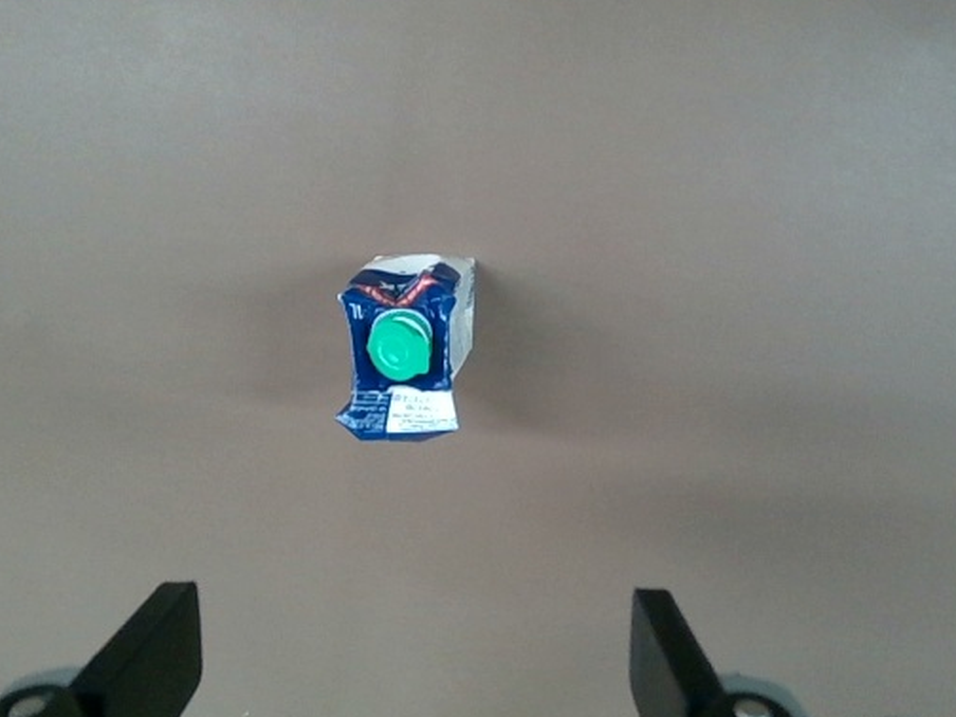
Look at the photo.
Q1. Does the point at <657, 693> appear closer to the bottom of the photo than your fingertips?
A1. Yes.

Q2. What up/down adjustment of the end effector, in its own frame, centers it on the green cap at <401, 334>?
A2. Up by 1.5 in.

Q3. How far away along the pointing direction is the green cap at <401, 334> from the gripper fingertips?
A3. About 7.8 in.

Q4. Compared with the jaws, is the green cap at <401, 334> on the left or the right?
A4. Left.

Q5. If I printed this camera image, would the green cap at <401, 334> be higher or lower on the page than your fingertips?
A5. Higher.

